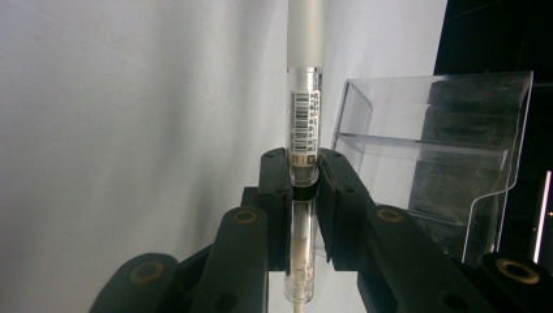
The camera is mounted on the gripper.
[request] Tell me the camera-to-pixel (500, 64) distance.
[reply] approx. 43.8 inches
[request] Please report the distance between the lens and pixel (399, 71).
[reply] approx. 11.7 inches
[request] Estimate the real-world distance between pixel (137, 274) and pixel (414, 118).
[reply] approx. 6.7 inches
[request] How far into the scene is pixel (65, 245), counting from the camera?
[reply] approx. 3.2 inches
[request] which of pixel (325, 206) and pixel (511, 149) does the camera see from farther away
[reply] pixel (511, 149)
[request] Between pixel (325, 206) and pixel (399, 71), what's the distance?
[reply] approx. 10.3 inches
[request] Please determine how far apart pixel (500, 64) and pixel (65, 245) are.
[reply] approx. 57.4 inches
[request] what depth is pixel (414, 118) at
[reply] approx. 6.8 inches
